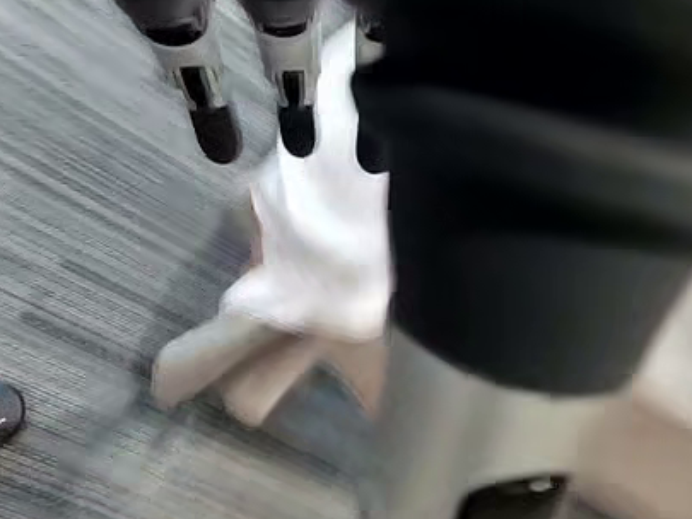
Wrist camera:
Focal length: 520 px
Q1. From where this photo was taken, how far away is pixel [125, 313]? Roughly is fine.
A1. 25 in

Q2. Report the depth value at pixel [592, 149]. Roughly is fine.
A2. 2 in

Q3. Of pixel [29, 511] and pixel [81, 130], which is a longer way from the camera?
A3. pixel [81, 130]

